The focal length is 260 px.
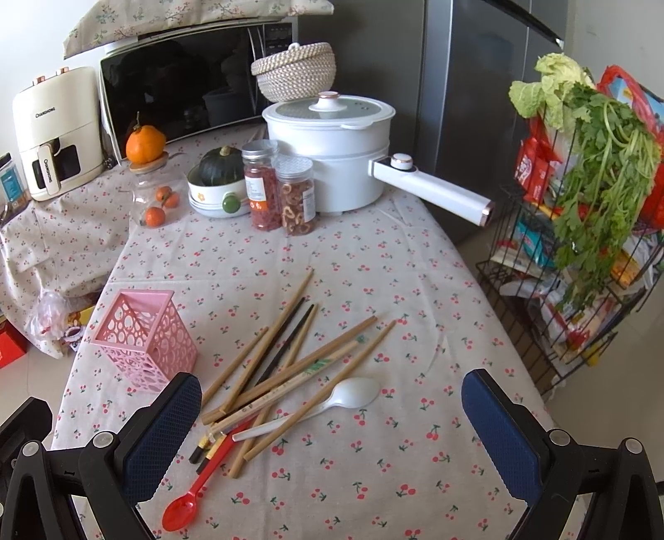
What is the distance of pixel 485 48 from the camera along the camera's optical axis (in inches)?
20.27

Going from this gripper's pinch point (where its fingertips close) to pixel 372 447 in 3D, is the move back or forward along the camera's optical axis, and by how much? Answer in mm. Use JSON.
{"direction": "forward", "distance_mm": 130}

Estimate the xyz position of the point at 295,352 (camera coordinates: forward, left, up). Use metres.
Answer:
(0.340, 0.043, -0.083)

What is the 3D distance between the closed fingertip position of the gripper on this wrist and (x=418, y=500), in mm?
196

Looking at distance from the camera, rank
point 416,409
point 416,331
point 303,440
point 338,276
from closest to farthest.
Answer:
1. point 303,440
2. point 416,409
3. point 416,331
4. point 338,276

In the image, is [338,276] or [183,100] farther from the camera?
[183,100]

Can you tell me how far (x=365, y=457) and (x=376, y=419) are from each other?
0.139 feet

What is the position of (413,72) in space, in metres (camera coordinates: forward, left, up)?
(0.565, -0.184, 0.471)

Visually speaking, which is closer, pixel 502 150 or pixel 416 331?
pixel 416 331

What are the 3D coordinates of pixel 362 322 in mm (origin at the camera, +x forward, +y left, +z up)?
(379, -36, -53)

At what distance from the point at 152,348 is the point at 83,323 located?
61.8 centimetres

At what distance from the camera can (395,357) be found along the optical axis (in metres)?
0.34

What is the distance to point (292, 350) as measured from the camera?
34.1 cm

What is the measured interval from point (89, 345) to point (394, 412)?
1.363ft

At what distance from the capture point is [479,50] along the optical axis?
0.51 metres

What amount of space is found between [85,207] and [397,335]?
2.393 feet

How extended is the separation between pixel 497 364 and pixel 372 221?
32.6 centimetres

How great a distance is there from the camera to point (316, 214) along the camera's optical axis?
1.814 feet

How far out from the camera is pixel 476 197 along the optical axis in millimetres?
399

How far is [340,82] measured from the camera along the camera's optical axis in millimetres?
752

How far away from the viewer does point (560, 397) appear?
59.2 cm

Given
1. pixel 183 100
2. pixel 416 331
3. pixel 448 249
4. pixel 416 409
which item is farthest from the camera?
pixel 183 100

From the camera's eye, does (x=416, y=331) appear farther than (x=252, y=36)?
No

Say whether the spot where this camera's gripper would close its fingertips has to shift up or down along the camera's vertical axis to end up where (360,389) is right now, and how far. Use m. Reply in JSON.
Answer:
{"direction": "down", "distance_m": 0.077}

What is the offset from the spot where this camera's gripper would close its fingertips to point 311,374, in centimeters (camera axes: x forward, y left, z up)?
(18.5, 2.5, -6.4)

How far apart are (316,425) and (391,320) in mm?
164

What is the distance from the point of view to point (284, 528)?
0.20 meters
